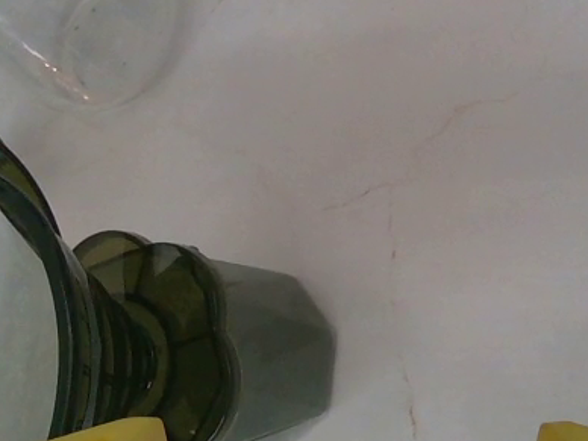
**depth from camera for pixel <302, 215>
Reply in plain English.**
The estimated depth of pixel <302, 215> from the camera is 30.6 centimetres.

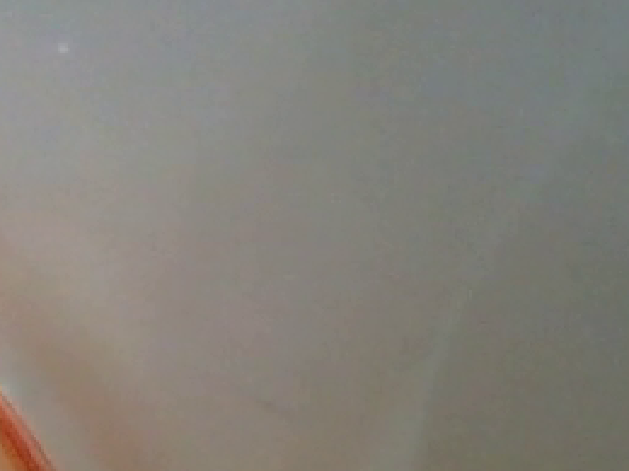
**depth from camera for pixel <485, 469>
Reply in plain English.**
The estimated depth of pixel <485, 469> from the camera is 7.5 centimetres.

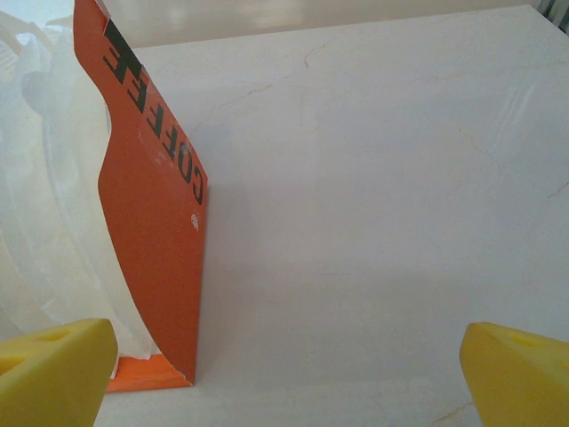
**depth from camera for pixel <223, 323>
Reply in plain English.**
The estimated depth of pixel <223, 323> from the camera is 17.5 centimetres.

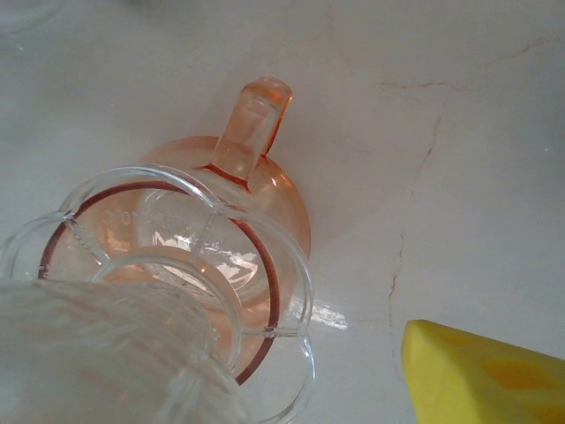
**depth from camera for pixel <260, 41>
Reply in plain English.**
The estimated depth of pixel <260, 41> from the camera is 17.3 centimetres.

